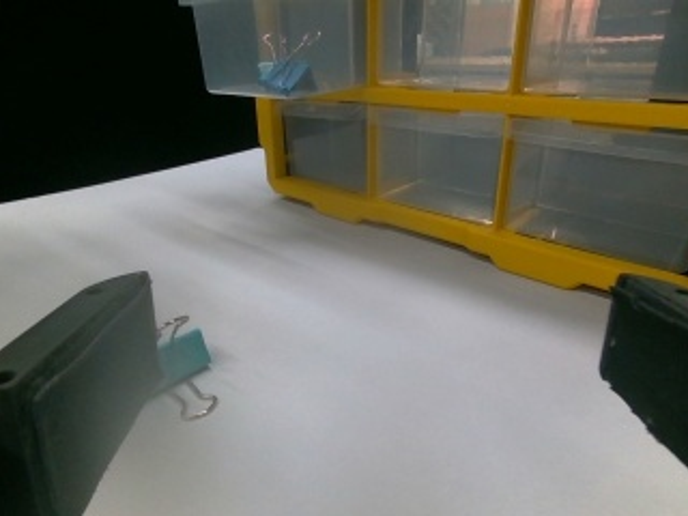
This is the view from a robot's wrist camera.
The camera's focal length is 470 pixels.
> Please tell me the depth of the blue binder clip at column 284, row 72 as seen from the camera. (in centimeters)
34.5 centimeters
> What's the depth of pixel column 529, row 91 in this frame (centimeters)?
29.7 centimeters
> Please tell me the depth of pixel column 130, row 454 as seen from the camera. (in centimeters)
19.5 centimeters
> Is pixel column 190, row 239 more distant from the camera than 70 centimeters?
no
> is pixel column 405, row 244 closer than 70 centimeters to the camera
yes
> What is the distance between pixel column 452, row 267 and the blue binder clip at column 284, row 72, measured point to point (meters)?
0.190 meters
